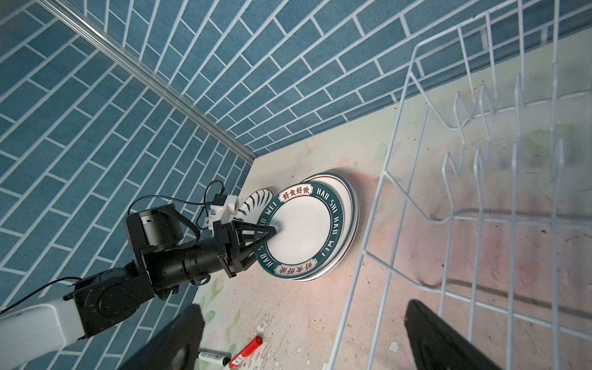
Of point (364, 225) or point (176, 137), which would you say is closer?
point (364, 225)

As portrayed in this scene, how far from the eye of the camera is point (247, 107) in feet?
2.06

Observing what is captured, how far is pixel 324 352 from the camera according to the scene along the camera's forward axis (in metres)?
0.29

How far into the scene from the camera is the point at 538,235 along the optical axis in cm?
21.0

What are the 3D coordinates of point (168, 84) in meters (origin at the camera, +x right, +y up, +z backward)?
(-0.412, 0.318, -0.646)

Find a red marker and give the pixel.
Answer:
[247,350]

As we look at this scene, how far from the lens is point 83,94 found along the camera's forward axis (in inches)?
20.91

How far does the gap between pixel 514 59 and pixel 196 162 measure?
2.599 feet

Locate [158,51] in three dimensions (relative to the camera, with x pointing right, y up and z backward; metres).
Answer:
(-0.375, 0.352, -0.547)

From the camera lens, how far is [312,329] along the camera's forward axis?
323mm

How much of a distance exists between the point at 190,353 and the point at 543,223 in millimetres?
315

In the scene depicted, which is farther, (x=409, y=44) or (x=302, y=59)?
(x=302, y=59)

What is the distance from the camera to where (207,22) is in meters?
0.44

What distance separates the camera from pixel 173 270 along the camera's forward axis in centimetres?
31.8

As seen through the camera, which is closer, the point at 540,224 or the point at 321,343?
the point at 540,224

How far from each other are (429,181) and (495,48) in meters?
0.24

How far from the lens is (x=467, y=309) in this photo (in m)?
0.22

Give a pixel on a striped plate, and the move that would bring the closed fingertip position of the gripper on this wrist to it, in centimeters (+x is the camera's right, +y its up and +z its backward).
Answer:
[256, 202], offset (-12.8, 2.6, -51.1)

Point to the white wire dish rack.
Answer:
(480, 198)

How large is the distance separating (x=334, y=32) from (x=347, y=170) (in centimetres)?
24.4
